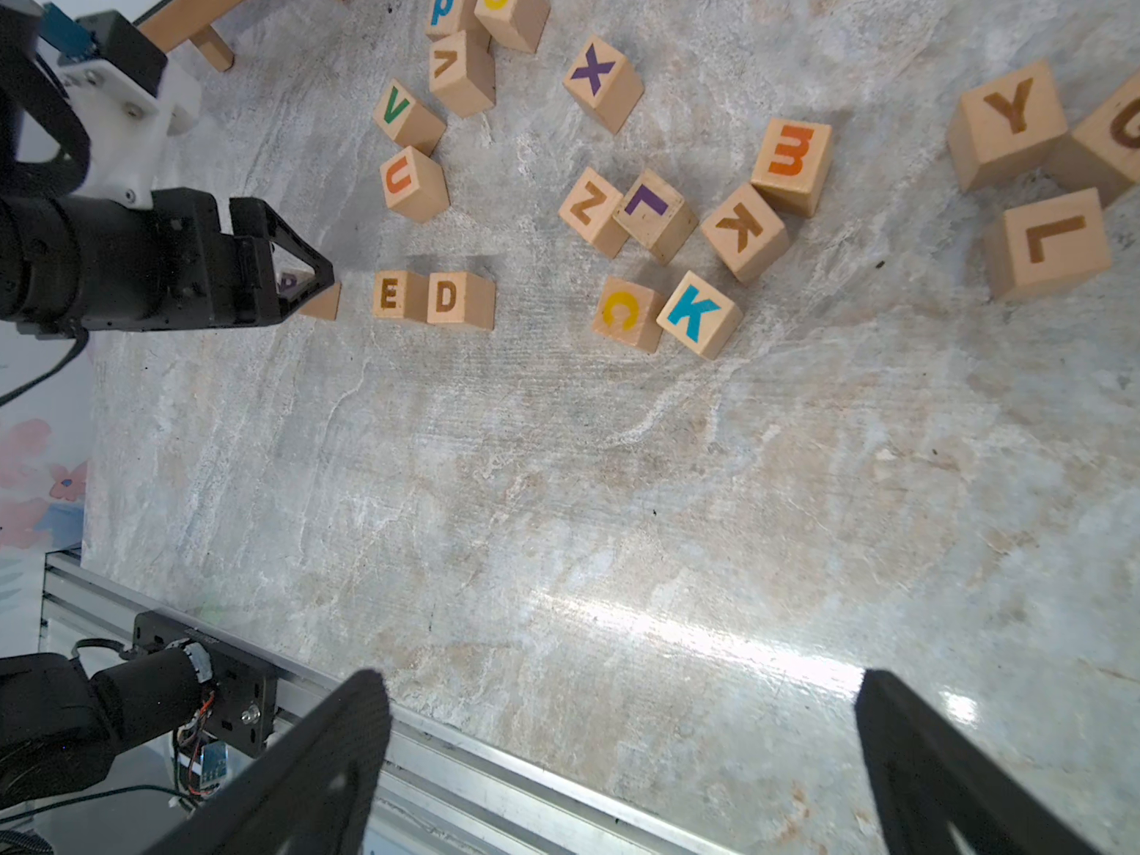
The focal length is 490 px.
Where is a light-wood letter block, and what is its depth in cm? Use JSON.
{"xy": [698, 315], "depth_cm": 24.6}
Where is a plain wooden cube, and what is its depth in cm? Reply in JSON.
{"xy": [1006, 129], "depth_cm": 19.8}
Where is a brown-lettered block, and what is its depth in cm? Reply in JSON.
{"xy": [1045, 245], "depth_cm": 19.2}
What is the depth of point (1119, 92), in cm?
18.4
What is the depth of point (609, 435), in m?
0.296
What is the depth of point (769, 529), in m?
0.259
